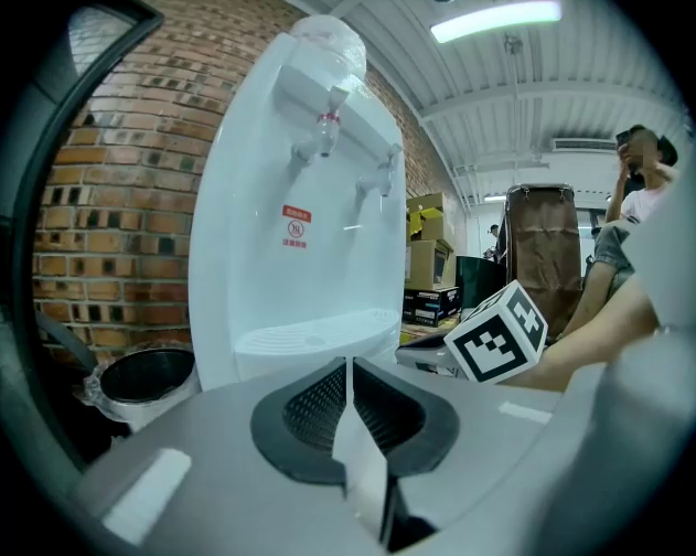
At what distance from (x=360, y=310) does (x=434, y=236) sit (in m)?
0.623

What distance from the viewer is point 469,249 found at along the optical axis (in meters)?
3.821

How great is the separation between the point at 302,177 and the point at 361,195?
0.102 meters

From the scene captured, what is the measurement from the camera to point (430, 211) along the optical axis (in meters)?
0.690

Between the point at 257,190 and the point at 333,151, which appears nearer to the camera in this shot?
the point at 257,190

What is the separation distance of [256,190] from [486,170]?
14.267ft

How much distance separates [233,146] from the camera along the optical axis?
91 mm

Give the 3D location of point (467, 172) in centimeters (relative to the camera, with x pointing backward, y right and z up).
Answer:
(-259.3, 240.7, 212.5)

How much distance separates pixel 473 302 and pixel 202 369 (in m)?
1.543

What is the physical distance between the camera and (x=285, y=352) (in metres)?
0.128

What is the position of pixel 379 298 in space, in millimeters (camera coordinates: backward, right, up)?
(-277, 54, -35)

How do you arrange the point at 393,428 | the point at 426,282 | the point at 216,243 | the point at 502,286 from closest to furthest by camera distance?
the point at 393,428 → the point at 216,243 → the point at 426,282 → the point at 502,286

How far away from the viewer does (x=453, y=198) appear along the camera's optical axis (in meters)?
2.706

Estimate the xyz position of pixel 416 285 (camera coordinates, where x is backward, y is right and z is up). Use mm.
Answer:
(-744, 319, -34)

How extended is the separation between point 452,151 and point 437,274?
312.6cm

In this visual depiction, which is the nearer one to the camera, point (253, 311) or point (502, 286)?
point (253, 311)

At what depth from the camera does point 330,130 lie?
0.134 meters

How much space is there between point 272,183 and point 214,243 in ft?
0.292

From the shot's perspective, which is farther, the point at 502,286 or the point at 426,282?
the point at 502,286

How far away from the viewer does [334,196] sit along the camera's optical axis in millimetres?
204

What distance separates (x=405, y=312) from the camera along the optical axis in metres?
0.805

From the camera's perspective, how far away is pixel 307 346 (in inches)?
5.64

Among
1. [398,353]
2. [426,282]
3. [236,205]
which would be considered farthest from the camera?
[426,282]
